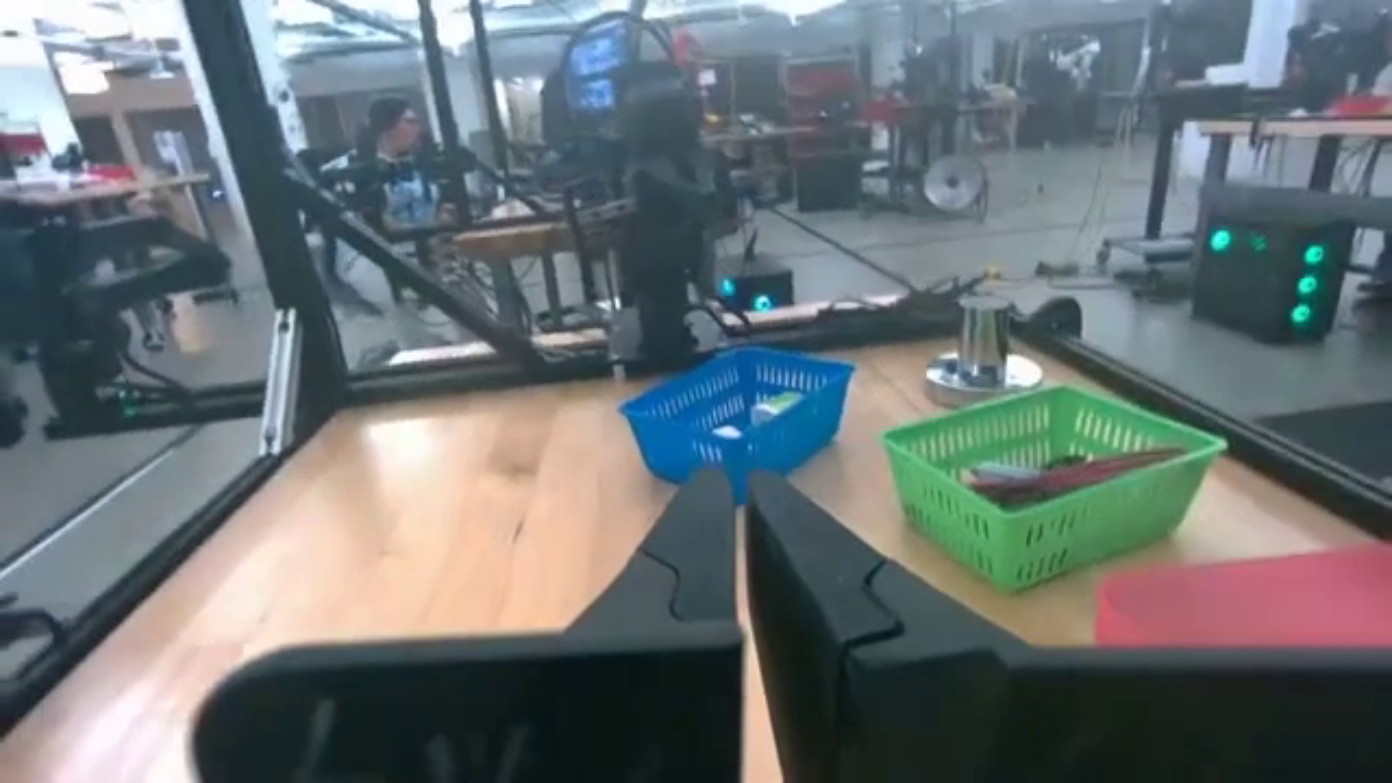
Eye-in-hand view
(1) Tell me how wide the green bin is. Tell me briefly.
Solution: Roughly 0.167 meters.
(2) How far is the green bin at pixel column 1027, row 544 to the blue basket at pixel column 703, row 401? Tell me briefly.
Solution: The distance is about 0.283 meters.
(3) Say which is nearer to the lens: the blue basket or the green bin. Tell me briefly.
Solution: Looks like the green bin.
